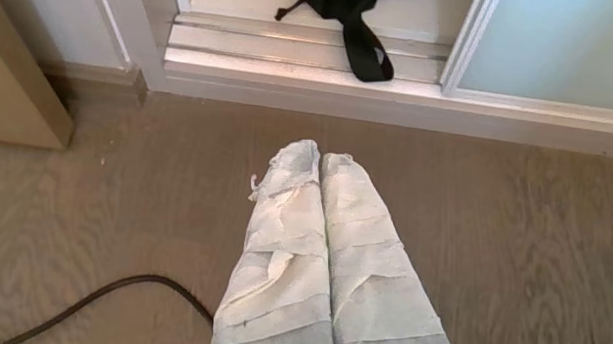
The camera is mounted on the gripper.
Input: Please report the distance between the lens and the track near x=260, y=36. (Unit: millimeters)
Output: About 826 mm.
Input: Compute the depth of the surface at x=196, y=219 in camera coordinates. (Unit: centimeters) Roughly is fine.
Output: That's 77 cm.
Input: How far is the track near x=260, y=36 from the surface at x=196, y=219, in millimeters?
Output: Close to 284 mm.
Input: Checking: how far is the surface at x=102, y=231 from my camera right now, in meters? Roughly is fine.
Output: About 0.75 m from the camera.
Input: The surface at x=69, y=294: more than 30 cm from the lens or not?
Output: yes
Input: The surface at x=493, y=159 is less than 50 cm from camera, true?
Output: no
